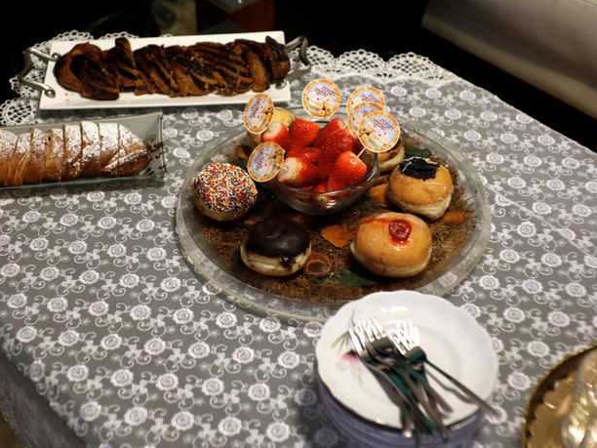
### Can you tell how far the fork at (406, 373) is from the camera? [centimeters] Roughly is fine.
106

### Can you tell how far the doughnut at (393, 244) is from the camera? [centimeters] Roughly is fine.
120

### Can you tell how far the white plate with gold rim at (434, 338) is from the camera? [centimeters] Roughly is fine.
110

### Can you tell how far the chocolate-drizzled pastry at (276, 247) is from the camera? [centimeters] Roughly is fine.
121

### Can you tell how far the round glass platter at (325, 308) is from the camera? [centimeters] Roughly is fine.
120

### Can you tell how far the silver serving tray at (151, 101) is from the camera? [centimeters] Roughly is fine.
153

